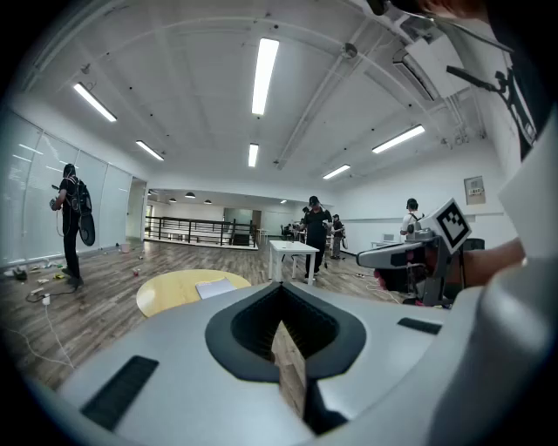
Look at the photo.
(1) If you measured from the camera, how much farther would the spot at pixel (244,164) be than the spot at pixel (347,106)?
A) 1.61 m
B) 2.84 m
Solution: B)
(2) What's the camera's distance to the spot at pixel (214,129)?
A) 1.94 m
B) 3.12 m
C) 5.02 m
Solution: B)
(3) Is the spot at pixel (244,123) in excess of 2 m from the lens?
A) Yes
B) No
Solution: A)
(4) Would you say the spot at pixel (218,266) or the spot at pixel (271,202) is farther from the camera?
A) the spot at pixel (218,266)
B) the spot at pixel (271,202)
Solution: B)
